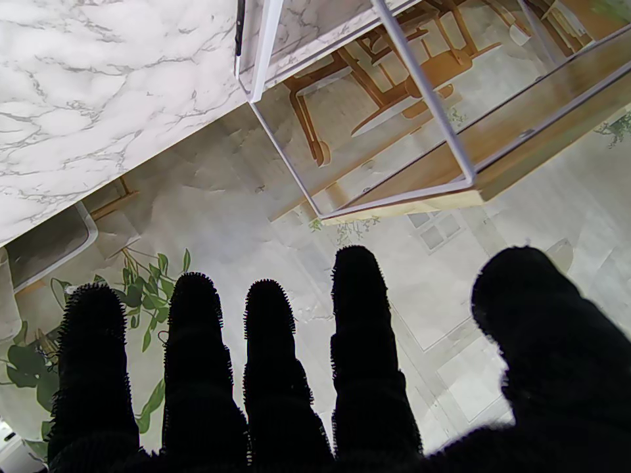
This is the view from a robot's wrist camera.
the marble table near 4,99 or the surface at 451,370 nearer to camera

the marble table near 4,99

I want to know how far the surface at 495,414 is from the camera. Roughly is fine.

72 cm

